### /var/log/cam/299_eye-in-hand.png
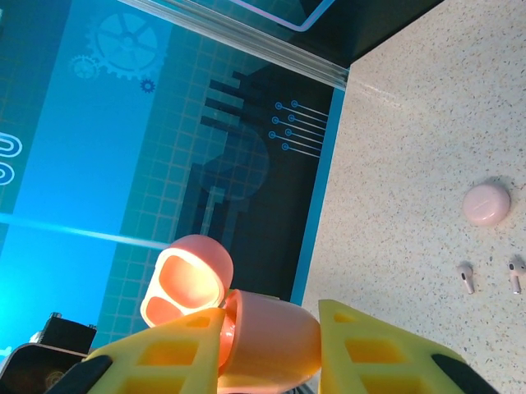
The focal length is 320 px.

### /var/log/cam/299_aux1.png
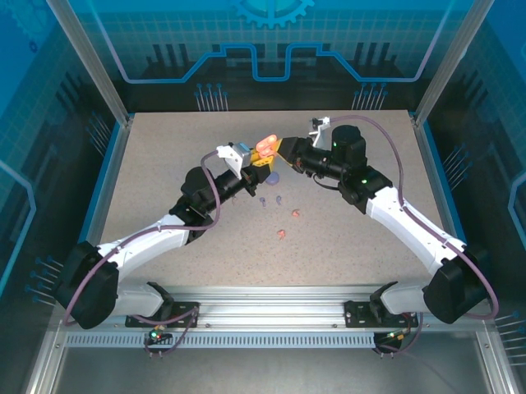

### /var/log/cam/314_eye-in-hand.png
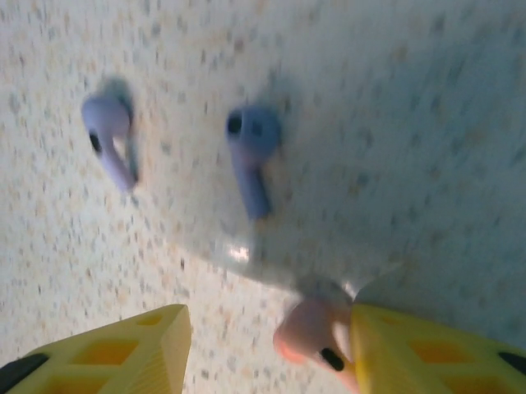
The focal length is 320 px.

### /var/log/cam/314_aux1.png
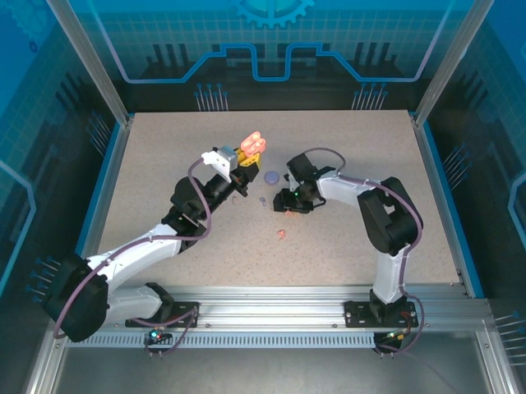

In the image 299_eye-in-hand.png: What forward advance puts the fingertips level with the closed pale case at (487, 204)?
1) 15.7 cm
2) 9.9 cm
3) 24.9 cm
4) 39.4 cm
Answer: 3) 24.9 cm
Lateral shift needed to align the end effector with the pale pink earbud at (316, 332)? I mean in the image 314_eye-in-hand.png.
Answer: 1.4 cm to the right
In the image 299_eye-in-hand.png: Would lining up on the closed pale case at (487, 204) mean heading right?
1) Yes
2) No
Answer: 1) Yes
